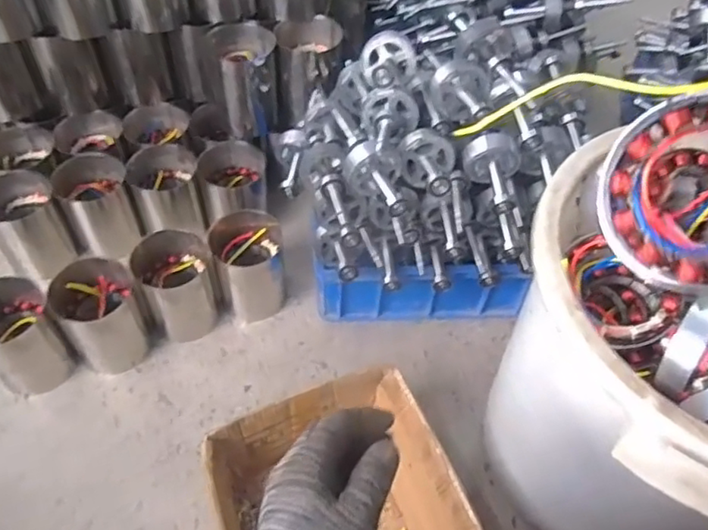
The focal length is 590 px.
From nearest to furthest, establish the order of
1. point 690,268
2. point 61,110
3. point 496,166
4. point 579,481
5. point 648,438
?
point 690,268, point 648,438, point 579,481, point 496,166, point 61,110

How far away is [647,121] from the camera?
36.3 cm

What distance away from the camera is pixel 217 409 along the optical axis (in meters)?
0.934

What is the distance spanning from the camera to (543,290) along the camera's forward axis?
54.5 centimetres

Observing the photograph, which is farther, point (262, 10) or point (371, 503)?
point (262, 10)

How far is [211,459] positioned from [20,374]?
354 millimetres

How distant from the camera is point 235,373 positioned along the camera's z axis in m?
0.969

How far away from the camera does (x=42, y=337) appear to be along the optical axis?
88.2 centimetres

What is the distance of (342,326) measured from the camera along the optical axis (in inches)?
40.95

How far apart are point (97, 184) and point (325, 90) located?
44.8 cm

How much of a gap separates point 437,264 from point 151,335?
49.2cm

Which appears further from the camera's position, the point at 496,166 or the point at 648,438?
the point at 496,166

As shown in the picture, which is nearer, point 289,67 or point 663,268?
point 663,268

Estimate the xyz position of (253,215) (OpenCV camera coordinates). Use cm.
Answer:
(-16.4, -8.1, 97.0)

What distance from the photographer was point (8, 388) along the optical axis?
3.049ft

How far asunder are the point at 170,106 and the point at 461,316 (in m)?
0.687

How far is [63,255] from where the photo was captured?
1.043 m

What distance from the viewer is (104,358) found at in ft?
3.122

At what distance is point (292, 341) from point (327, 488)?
0.641 m

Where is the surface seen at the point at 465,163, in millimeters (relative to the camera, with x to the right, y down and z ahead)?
(153, -140, 815)

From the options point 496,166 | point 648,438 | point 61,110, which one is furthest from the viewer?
point 61,110

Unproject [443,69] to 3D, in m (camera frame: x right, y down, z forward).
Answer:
(0.122, -0.265, 0.804)

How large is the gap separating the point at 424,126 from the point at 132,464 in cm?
64.9
